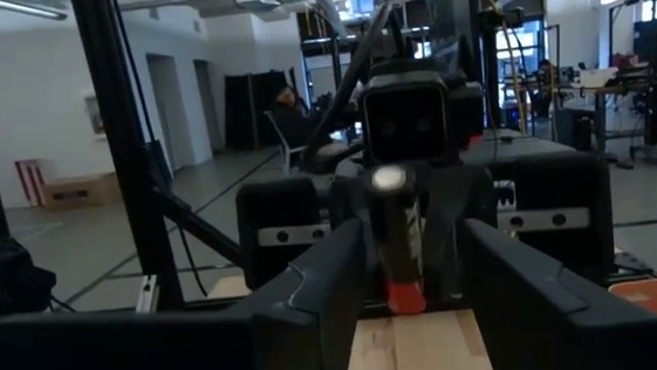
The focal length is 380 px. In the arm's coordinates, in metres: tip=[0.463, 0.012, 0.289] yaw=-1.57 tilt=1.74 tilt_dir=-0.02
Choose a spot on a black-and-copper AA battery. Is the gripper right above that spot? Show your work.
Black-and-copper AA battery: at (389, 179)
Going straight down, the gripper lands at: (409, 234)
Gap right in the image ≈ -0.004 m
Gap up in the image ≈ -0.001 m
Image right, in the arm's axes = (cos(yaw), sin(yaw)) = (cos(-1.57), sin(-1.57)) = (0.001, -1.000)
Image up, in the arm's axes = (-sin(yaw), cos(yaw)) = (1.000, 0.001)
Move = gap right × image right + gap up × image up = -0.004 × (0.001, -1.000) + (-0.001) × (1.000, 0.001) = (-0.001, 0.004) m
Goal = tip + move = (0.463, 0.012) + (-0.001, 0.004) = (0.462, 0.016) m
Length of the move = √((-0.001)² + 0.004²) = 0.004 m
Lined up (within 0.02 m)? 0.004 < 0.02, so yes
